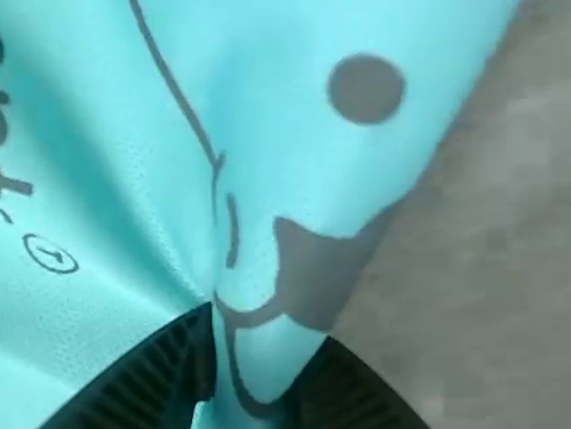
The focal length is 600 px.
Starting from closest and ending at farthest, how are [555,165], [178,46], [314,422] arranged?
[314,422], [178,46], [555,165]

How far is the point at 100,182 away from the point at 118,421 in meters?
0.062

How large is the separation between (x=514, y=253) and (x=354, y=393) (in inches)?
3.13

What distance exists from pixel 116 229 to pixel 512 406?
4.85 inches

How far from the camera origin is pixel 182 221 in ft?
0.453

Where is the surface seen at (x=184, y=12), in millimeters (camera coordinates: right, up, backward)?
(-21, 42, -127)

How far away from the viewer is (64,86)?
0.133m

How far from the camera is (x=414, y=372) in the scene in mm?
168

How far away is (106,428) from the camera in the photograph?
0.092m

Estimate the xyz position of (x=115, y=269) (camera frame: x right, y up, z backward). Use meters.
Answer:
(-0.041, -0.013, -0.144)

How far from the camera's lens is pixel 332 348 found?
11.8 cm

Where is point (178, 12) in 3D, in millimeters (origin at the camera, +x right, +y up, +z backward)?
(-23, 42, -127)

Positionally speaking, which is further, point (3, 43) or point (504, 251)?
point (504, 251)

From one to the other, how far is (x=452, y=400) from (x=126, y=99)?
12.1cm

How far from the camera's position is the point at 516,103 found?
15.0 cm

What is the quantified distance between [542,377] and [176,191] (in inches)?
4.64

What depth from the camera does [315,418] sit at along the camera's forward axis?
0.320 feet

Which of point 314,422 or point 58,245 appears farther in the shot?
point 58,245

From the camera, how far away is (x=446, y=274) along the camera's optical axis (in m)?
0.161

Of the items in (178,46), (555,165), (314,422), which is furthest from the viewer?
(555,165)

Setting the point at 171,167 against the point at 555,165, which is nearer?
the point at 171,167

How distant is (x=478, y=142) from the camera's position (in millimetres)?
152

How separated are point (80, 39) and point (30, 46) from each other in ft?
0.036
